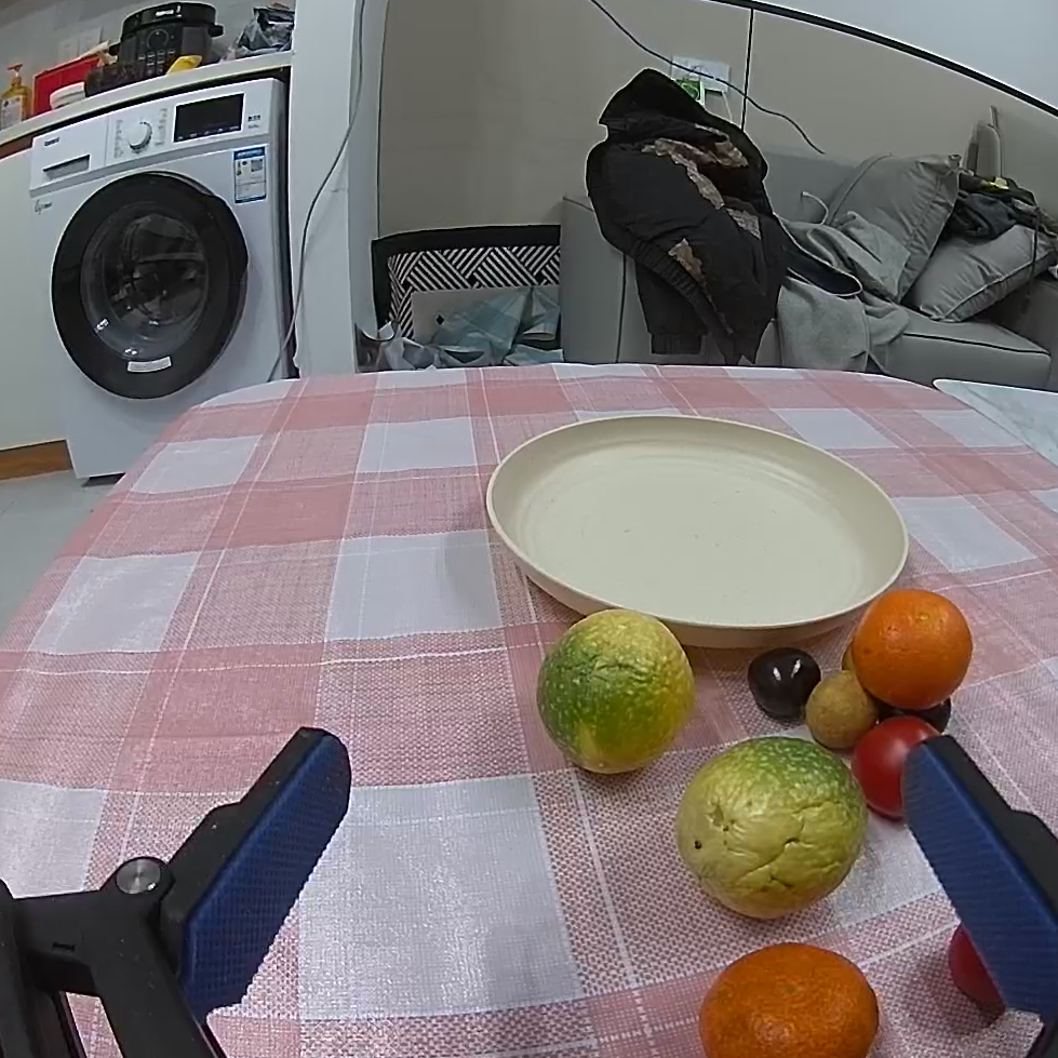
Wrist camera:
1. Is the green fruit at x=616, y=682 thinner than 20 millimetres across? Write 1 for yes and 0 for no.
0
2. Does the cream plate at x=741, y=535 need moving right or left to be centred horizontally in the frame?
left
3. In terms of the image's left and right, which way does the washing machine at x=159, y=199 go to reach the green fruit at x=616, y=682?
right
